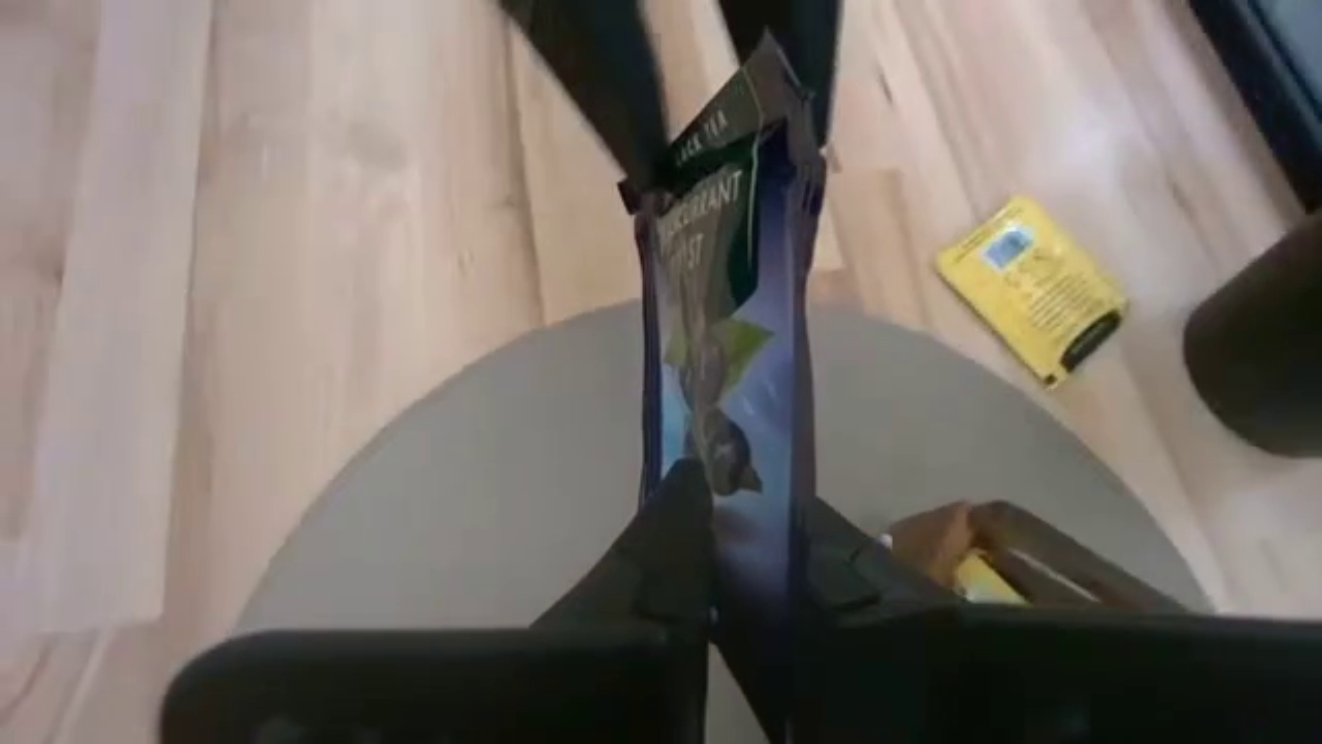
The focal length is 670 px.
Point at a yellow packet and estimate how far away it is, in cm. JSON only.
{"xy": [1017, 269], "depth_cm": 30.2}
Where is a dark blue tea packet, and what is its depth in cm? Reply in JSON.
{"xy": [728, 213], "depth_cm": 9.4}
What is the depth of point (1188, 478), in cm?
28.2
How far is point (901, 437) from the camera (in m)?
0.274
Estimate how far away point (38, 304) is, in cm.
25.8
